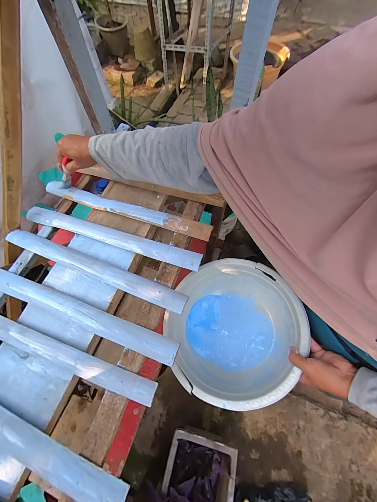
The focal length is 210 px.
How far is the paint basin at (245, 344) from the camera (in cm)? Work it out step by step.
Endpoints: (236, 258), (236, 411)
Actual size ≈ 36.5 cm
Size in the image = 411 − 258 = 153 px
Depth = focal length × actual size ÷ size in the image = 210 × 36.5 ÷ 153 = 50.1 cm
